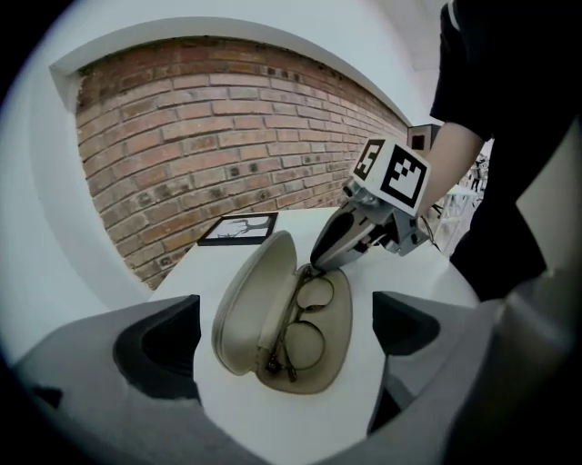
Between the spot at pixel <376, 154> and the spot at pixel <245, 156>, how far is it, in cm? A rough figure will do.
I'd say 48 cm.
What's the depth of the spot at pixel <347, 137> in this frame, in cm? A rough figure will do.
77 cm from the camera.
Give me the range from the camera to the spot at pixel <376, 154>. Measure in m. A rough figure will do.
Looks like 0.12 m.
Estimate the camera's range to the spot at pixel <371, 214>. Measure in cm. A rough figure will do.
Around 15 cm.
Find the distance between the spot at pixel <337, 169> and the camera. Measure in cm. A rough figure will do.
About 81 cm.
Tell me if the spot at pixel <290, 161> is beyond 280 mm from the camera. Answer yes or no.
yes
